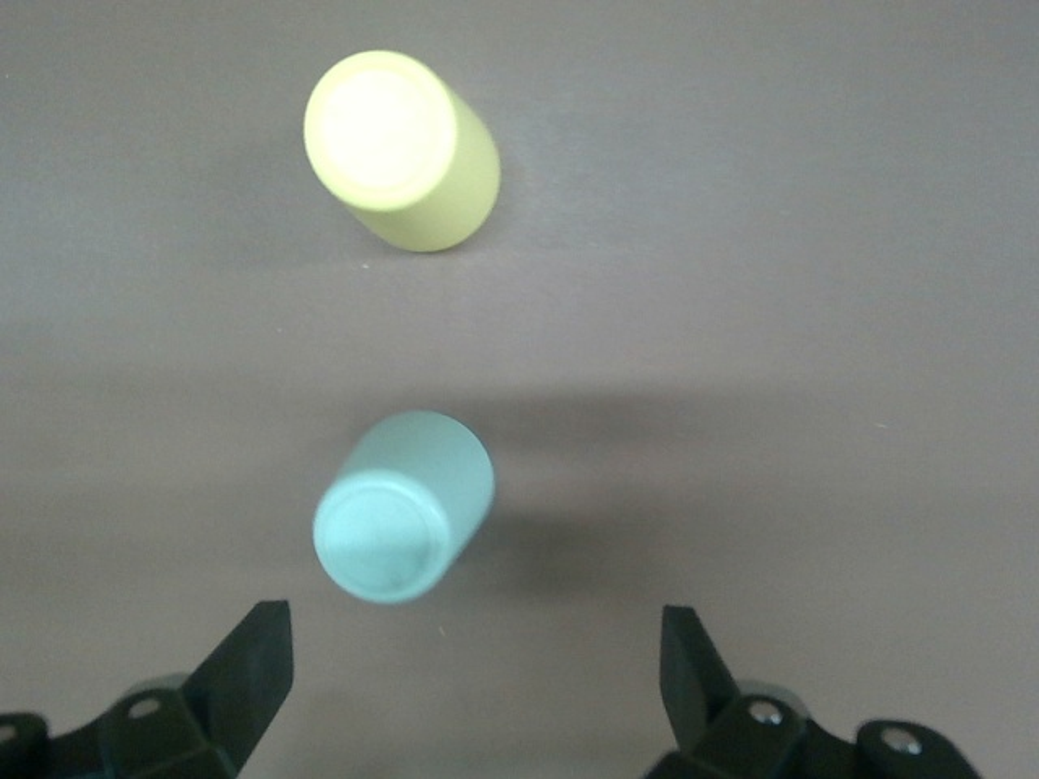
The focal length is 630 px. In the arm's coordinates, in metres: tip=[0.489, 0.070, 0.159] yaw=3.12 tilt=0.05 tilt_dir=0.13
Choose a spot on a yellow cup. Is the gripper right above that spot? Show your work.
Yellow cup: pixel (395, 142)
Where the gripper would land: (514, 468)
Error right in the image ≈ -0.036 m
Error up in the image ≈ 0.142 m
Image right, in the arm's axes = (cos(yaw), sin(yaw)) = (cos(3.12), sin(3.12)) = (-1.000, 0.022)
Image up, in the arm's axes = (-sin(yaw), cos(yaw)) = (-0.022, -1.000)
Move = error right * image right + error up * image up = -0.036 * (-1.000, 0.022) + 0.142 * (-0.022, -1.000) = (0.033, -0.143) m
Target = tip + move = (0.489, 0.070) + (0.033, -0.143) = (0.522, -0.073) m
Distance to move = sqrt(0.033^2 + (-0.143)^2) = 0.147 m
Lined up (within 0.02 m)? 0.147 >= 0.02, so no
